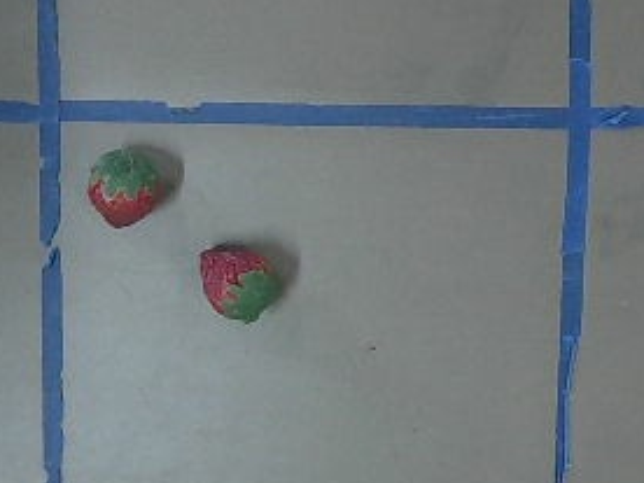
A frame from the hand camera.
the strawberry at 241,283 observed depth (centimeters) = 47
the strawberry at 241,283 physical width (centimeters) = 4
